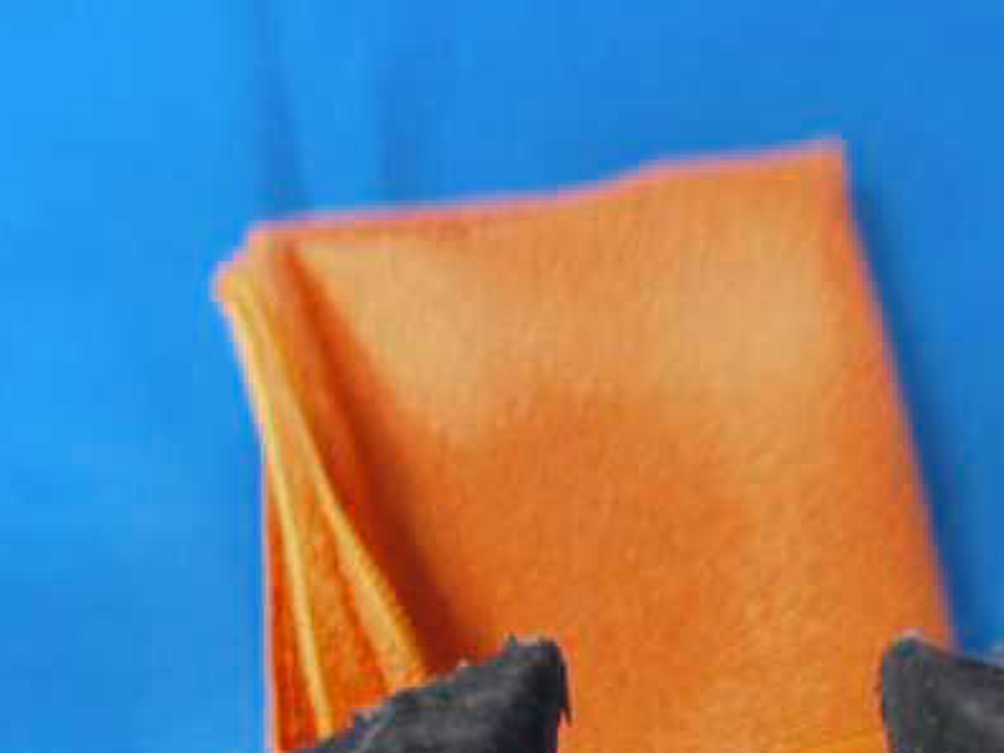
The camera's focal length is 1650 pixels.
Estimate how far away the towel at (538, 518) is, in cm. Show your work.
Actual size ≈ 14.4 cm
Edge pixels: (268, 559), (917, 461)
Apparent size = √((917 - 268)² + (559 - 461)²) = 656 px
Depth = focal length × actual size / apparent size = 1650 × 14.4 / 656 = 36.2 cm
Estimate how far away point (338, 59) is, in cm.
41.8
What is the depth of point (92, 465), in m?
0.38
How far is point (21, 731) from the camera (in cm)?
36.0
